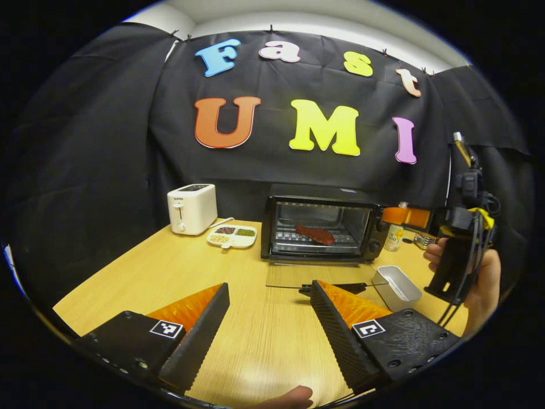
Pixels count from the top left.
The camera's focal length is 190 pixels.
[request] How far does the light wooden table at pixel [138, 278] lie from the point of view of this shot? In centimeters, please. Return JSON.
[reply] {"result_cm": 29.6}
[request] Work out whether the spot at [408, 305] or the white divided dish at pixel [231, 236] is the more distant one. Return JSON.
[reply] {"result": "white divided dish at pixel [231, 236]"}
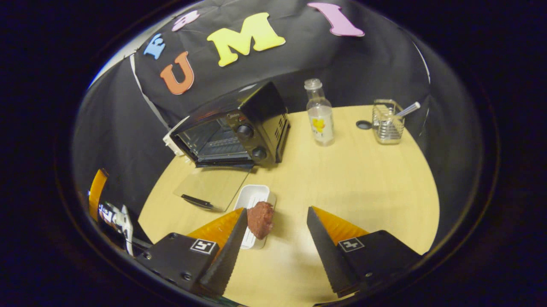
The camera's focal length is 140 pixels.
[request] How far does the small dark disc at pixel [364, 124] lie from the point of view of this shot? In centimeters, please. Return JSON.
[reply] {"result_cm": 37.3}
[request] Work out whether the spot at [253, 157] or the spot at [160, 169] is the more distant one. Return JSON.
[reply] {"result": "spot at [160, 169]"}
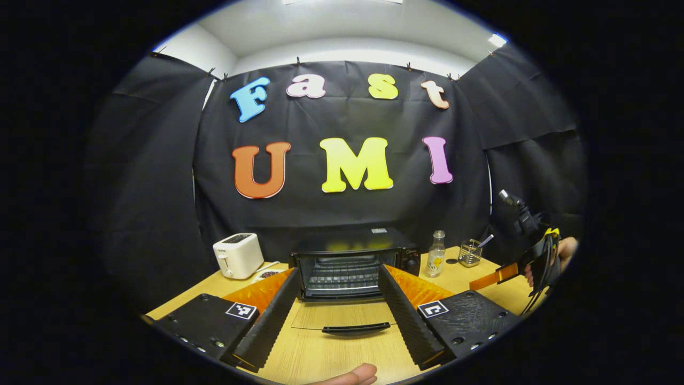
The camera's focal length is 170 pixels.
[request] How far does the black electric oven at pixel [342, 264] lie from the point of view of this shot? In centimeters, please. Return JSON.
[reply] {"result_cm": 55.5}
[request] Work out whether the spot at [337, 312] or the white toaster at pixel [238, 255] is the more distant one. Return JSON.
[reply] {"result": "white toaster at pixel [238, 255]"}
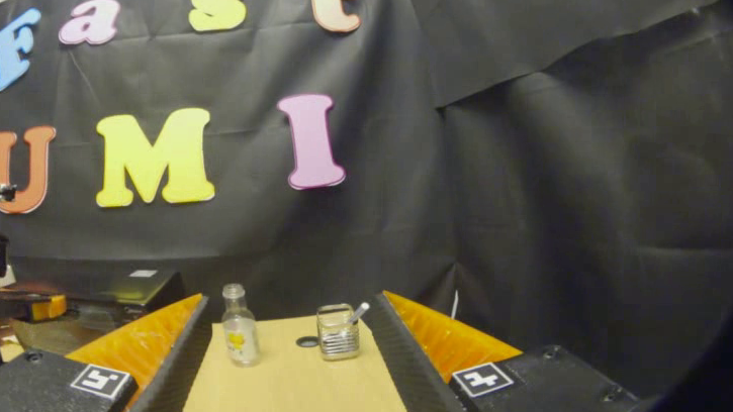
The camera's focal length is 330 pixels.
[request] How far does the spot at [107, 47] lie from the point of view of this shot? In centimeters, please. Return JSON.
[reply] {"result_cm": 67.0}
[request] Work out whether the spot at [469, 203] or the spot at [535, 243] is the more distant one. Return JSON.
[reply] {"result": "spot at [469, 203]"}
